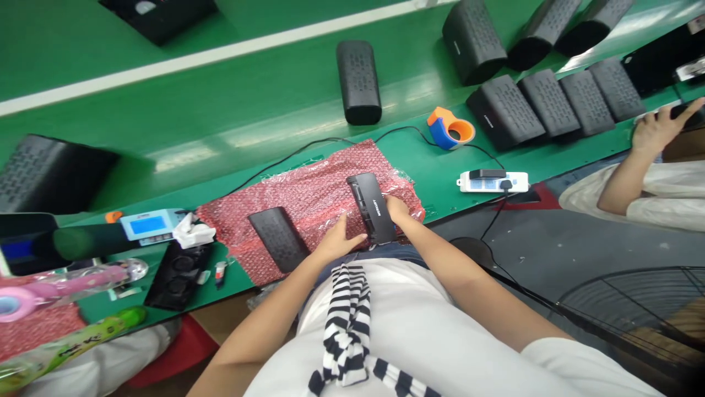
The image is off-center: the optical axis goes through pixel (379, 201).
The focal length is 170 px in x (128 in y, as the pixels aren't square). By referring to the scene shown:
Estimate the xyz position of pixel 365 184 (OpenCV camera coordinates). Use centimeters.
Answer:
(-3.3, -5.1, 40.2)

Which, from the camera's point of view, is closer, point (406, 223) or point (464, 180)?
point (406, 223)

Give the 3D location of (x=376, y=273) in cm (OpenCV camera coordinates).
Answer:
(-0.4, 17.4, 31.6)

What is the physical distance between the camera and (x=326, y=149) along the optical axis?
49.6cm

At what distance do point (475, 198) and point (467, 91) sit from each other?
397 millimetres

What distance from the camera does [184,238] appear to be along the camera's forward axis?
1.390 feet

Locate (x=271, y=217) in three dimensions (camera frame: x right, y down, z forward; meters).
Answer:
(-0.284, 0.057, 0.461)

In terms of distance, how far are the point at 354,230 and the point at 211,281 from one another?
43.8 centimetres

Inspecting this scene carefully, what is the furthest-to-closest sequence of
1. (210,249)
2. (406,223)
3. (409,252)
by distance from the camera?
(210,249) → (409,252) → (406,223)

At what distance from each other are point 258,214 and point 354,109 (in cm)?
43.4

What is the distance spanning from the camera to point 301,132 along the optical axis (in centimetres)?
49.3

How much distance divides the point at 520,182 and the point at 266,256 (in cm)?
78.7

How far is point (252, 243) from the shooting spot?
18.94 inches

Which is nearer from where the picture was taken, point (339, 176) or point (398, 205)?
point (398, 205)

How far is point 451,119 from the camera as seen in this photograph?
0.464m

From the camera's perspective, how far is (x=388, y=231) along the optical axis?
416mm

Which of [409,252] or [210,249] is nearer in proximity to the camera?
[409,252]

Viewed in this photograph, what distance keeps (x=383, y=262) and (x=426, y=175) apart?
1.117ft

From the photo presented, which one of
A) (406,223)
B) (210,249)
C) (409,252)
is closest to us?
(406,223)

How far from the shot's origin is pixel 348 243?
364 millimetres

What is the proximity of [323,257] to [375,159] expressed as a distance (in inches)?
14.16

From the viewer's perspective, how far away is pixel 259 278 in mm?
488

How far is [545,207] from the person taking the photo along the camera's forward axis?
4.841ft
